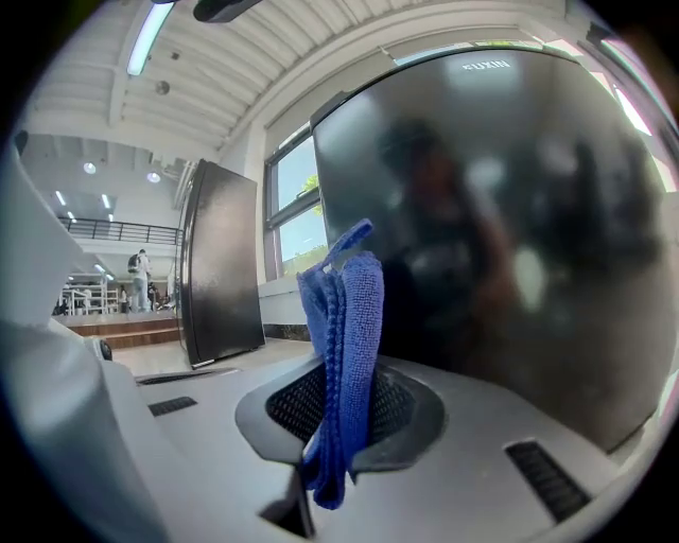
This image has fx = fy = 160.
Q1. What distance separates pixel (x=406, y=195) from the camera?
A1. 10.4 cm

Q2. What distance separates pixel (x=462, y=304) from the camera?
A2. 8.6 cm

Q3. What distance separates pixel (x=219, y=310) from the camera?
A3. 65.4 cm

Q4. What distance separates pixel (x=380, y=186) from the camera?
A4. 11.5 cm

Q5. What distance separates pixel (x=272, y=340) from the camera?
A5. 95.7 cm

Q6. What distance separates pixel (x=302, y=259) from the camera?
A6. 140.0 cm

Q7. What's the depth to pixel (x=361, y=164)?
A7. 12.3 cm

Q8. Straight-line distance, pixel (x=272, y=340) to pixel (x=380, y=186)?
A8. 110.7 cm

